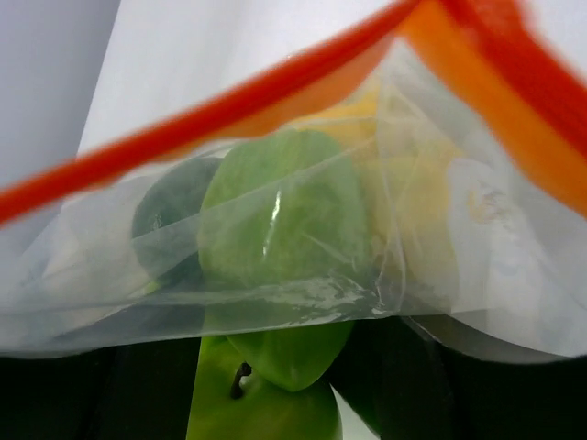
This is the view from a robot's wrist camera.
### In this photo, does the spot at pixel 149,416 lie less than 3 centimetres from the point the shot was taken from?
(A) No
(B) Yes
(A)

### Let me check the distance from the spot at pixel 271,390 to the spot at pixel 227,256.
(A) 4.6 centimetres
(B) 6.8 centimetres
(A)

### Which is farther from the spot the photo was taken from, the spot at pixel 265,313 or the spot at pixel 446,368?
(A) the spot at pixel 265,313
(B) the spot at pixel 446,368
(A)

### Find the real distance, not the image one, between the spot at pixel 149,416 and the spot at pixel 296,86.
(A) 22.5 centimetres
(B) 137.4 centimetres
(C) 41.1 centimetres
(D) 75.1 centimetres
(A)

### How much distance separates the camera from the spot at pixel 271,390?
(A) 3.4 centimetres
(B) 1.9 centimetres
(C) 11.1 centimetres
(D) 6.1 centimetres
(C)

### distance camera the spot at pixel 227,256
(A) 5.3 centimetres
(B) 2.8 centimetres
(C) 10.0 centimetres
(C)

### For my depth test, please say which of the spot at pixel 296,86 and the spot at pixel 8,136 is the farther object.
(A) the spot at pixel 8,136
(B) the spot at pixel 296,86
(A)

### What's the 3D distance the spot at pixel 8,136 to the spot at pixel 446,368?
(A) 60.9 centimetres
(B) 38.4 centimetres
(A)

